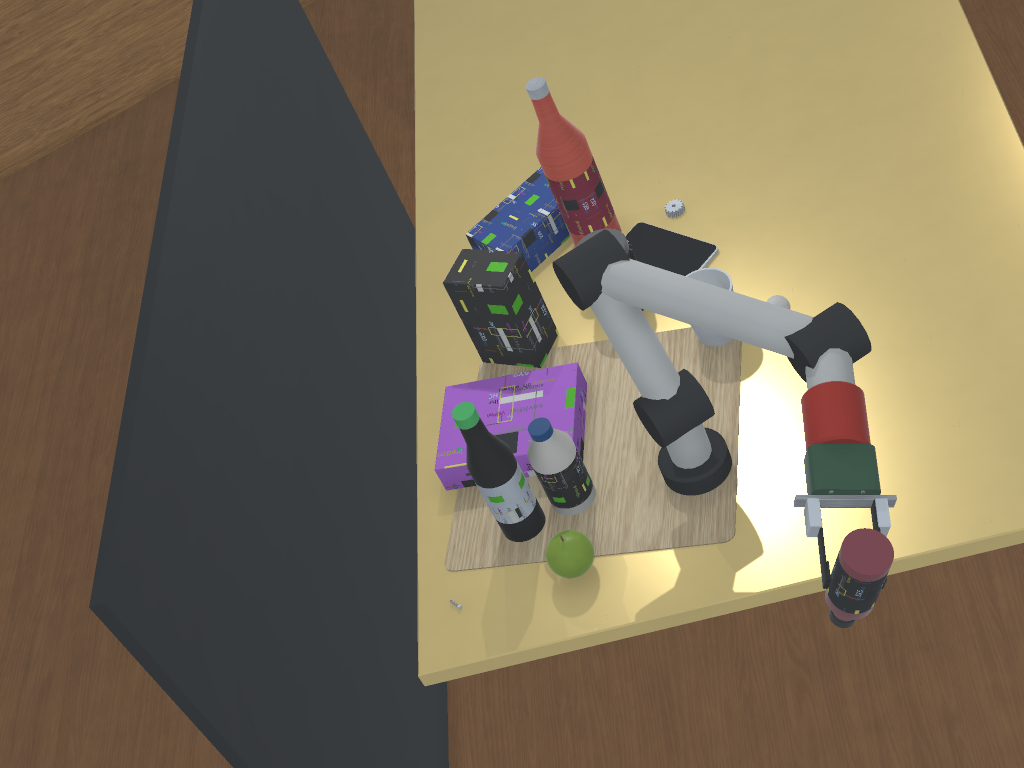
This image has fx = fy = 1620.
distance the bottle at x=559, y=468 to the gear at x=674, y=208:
0.57 meters
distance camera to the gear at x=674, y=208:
2.45 meters
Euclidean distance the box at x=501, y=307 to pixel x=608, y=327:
0.31 meters
